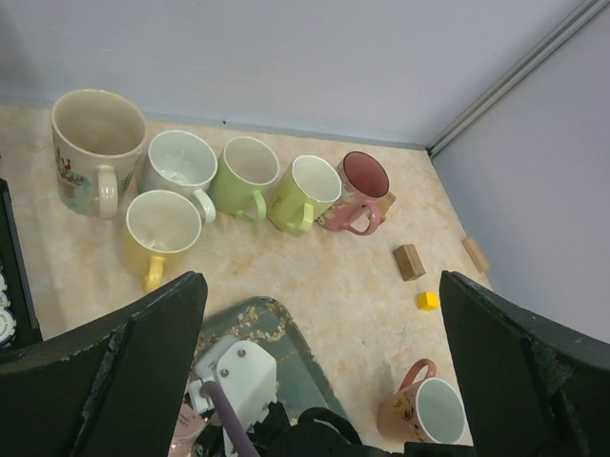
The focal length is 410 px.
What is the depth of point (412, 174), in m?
0.924
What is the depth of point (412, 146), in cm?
100.6
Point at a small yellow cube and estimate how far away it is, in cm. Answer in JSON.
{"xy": [428, 297], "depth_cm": 72.2}
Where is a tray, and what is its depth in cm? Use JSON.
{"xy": [256, 321], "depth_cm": 55.9}
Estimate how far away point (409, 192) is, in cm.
88.5
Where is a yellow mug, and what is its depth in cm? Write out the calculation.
Position in the image: (164, 221)
Opposite edges: (127, 265), (184, 197)
Size in pixels = √((184 - 127)² + (265 - 197)²) = 89 px
True size ≈ 10.4 cm
Depth = focal length × true size / size in pixels = 410 × 10.4 / 89 = 47.9 cm
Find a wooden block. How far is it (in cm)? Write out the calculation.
Position in the image: (405, 254)
Opposite edges: (401, 245), (415, 278)
Size in pixels = √((415 - 401)² + (278 - 245)²) = 36 px
True size ≈ 6.4 cm
Depth = focal length × true size / size in pixels = 410 × 6.4 / 36 = 72.9 cm
